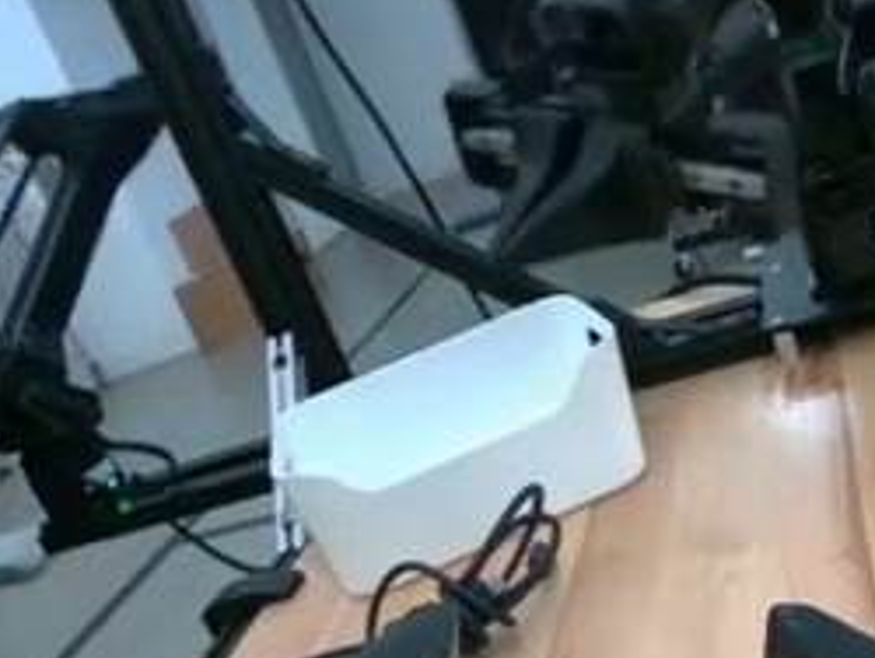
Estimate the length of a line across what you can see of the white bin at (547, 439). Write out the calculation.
Physical size ≈ 18.4 cm
Opposite edges: (297, 514), (623, 376)
Size in pixels = √((623 - 297)² + (514 - 376)²) = 354 px
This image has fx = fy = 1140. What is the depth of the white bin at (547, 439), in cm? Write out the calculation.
Distance = focal length × physical size / size in pixels = 1140 × 18.4 / 354 = 59.3 cm
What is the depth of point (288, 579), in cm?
65.9
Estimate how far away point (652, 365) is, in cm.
73.4
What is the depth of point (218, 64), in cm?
71.5
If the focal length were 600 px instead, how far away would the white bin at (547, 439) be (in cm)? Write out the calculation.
Distance = focal length × physical size / size in pixels = 600 × 18.4 / 354 = 31.2 cm
